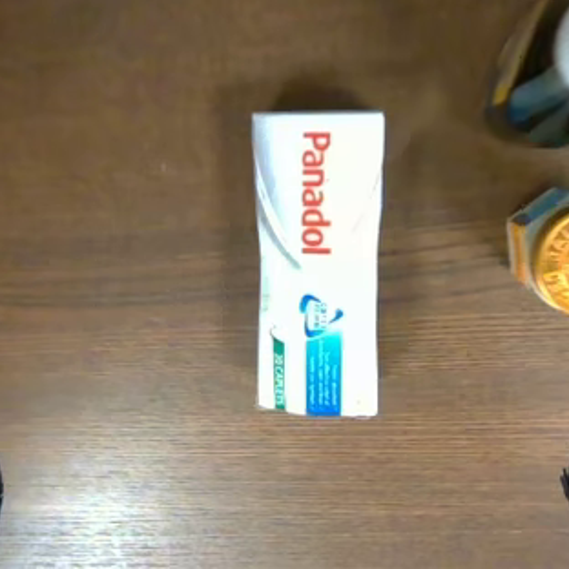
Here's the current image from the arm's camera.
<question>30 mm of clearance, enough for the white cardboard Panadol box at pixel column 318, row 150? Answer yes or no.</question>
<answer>No.</answer>
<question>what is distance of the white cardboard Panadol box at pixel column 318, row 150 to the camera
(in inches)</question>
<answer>9.0</answer>
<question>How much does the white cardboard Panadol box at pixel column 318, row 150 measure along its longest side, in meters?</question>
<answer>0.120</answer>
